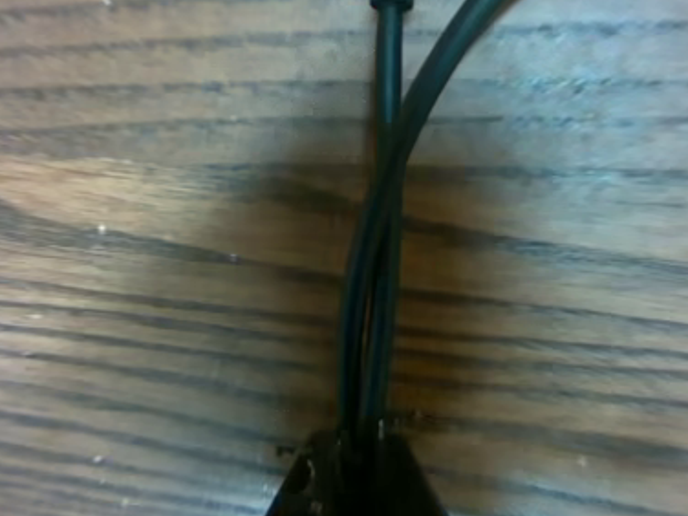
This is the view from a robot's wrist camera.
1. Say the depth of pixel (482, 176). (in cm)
The camera sees pixel (482, 176) at a depth of 9.5 centimeters.
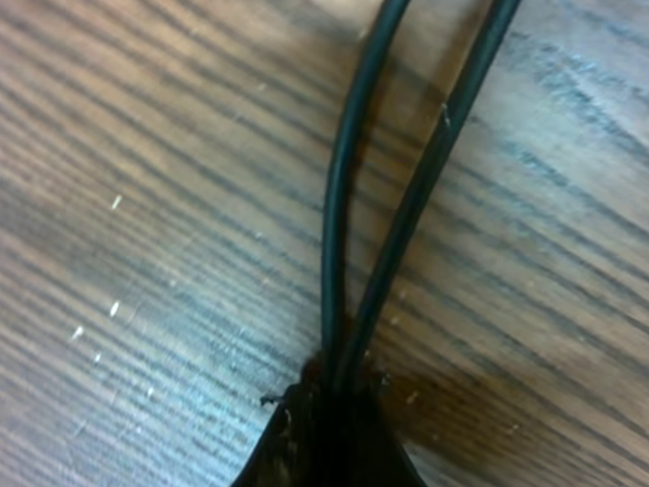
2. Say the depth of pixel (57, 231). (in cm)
The camera sees pixel (57, 231) at a depth of 10.1 centimeters.
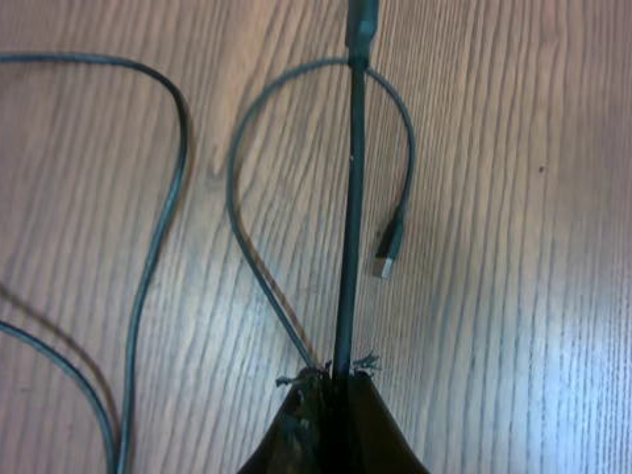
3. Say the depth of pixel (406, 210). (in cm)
The camera sees pixel (406, 210) at a depth of 28.7 centimeters.
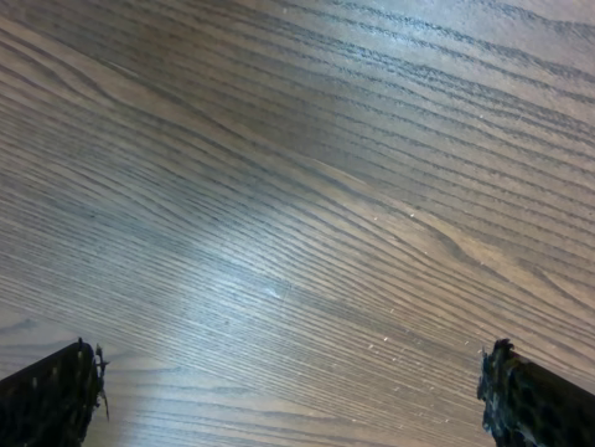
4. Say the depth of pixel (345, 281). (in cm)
The camera sees pixel (345, 281) at a depth of 23.3 centimeters.
